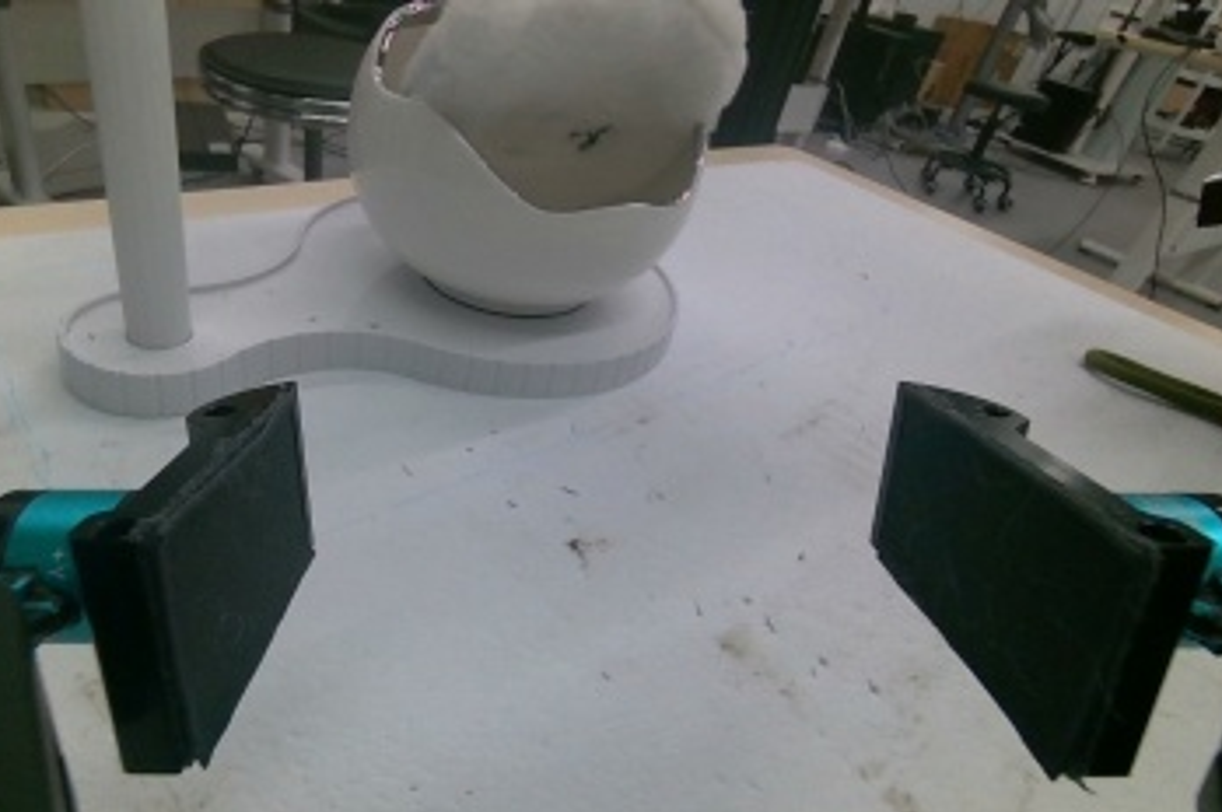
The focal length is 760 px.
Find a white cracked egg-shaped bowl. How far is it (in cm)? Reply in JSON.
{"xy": [523, 253], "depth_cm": 26.2}
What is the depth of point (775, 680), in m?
0.199
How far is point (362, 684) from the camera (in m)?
0.177
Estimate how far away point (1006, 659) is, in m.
0.079
